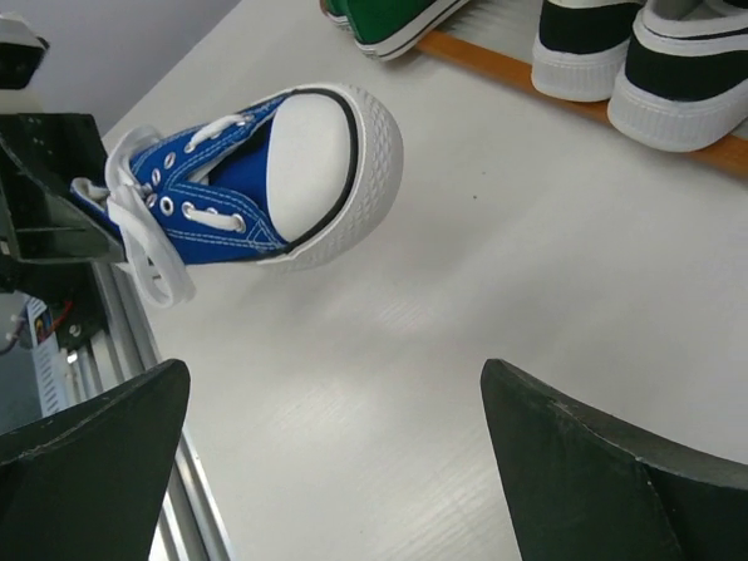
If a robot sorting these two by position mixed up its rule and ordered them right-to-left instead of left-to-right, which comes first, the black canvas shoe at pixel (679, 97) or the green shoe at pixel (387, 25)?
The black canvas shoe
To drag the black canvas shoe at pixel (679, 97) away from the blue shoe at pixel (284, 182), should I pull it leftward in the picture?
No
Ranking the objects by how close they appear to the image's bottom edge, closest first, does the blue shoe at pixel (284, 182) rank above the black canvas shoe at pixel (679, 97)?
Yes
Relative to the white toe cap at pixel (311, 138), does the green shoe at pixel (387, 25) belong to the foreground or the background of the shot?
The background
Would the green shoe at pixel (387, 25) need a longer hook than the black canvas shoe at pixel (679, 97) to pull it in to the camera?
Yes
